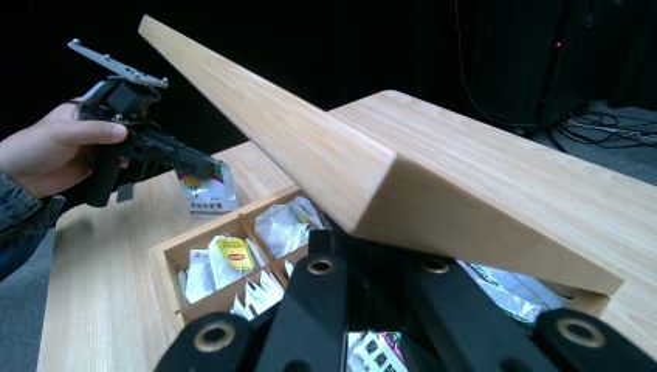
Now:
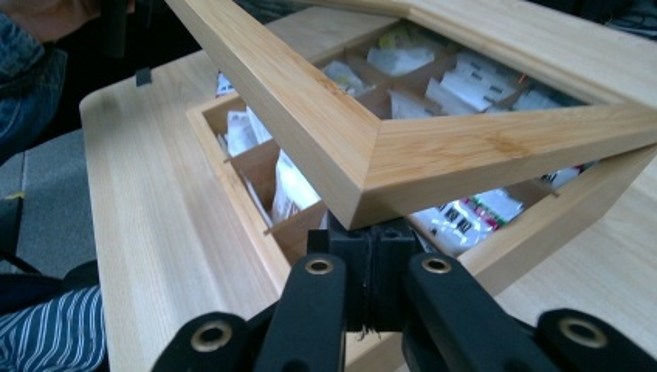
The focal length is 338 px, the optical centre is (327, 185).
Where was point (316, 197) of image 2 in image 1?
hidden
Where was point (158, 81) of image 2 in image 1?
[139, 196]
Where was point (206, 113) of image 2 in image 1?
[168, 252]
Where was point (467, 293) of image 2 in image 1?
on the gripper
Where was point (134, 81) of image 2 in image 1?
[114, 197]
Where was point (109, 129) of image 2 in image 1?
[80, 250]
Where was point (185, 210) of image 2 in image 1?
[140, 349]
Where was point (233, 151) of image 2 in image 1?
[190, 293]
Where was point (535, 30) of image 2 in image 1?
[493, 150]
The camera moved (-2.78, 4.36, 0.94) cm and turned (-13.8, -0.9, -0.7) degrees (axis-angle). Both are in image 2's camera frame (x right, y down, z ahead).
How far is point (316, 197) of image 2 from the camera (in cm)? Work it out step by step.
In image 1: hidden, so can't triangulate
Estimated depth ≈ 20.2 cm
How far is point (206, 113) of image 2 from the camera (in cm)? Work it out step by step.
In image 1: (168, 252)
Lens distortion: small
Without the rotation = (168, 252) rotated by (13.8, 0.9, 0.7) degrees = (177, 168)
Disparity in y = 168 − 113 = 55 px
Pixels from centre = 168 − 185 = -17 px
Depth = (focal length × move down − pixels from centre × move ahead) / disparity = (338 × 4.36 − (-17) × 0.94) / 55 = (1473.68 − (-15.98)) / 55 = 1489.66 / 55 = 27.1 cm
